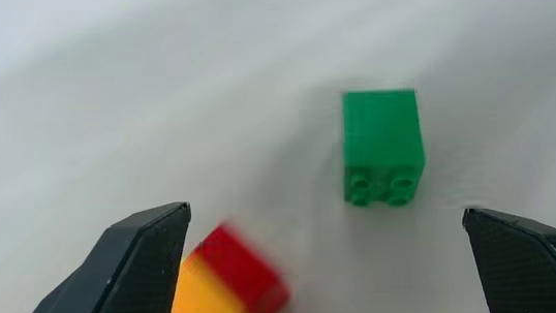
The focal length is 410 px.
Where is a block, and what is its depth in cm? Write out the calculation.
Position in the image: (381, 144)
Opposite edges: (383, 91), (384, 203)
Apparent size = √((384 − 383)² + (203 − 91)²) = 112 px
True size ≈ 5.0 cm
Depth = focal length × true size ÷ apparent size = 410 × 5.0 ÷ 112 = 18.3 cm
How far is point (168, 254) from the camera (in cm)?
8.7
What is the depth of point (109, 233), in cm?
7.4
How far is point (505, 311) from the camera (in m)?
0.09
